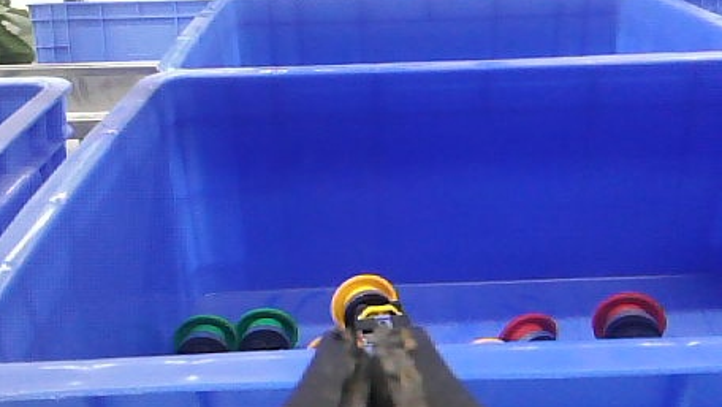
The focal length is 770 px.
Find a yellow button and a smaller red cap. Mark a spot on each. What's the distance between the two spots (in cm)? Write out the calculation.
Yellow button: pixel (364, 296), depth ~ 43.3 cm
Smaller red cap: pixel (531, 327), depth ~ 45.8 cm
Gap across the image ~ 10.0 cm
Depth gap = 45.8 - 43.3 = 2.5 cm
Total distance = sqrt(gap across the image**2 + depth gap**2) = sqrt(10.0**2 + 2.5**2) = 10.3 cm
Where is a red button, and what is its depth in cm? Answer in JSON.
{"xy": [629, 317], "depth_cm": 41.4}
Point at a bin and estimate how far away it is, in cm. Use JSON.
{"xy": [68, 371], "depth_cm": 20.9}
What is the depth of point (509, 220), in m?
0.536
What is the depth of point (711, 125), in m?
0.511
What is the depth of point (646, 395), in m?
0.216
